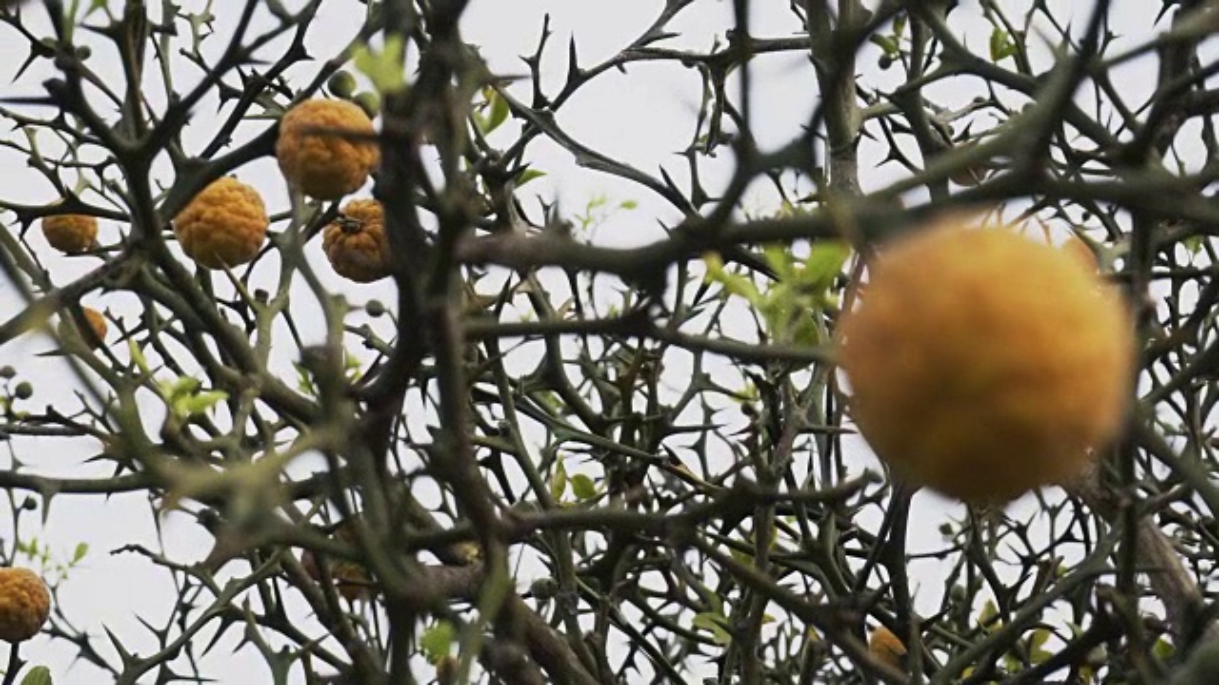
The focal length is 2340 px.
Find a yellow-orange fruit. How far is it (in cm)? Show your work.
Position in the image: (987, 362)
Edge pixels: (850, 313), (1120, 415)
Span in pixels = sqrt((1120 - 850)^2 + (415 - 313)^2) = 289 px
Physical span: about 4.3 cm
Depth = focal length * physical span / span in pixels = 2340 * 4.3 / 289 = 34.8 cm
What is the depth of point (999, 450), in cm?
34.6
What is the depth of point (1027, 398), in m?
0.34
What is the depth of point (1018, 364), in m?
0.34
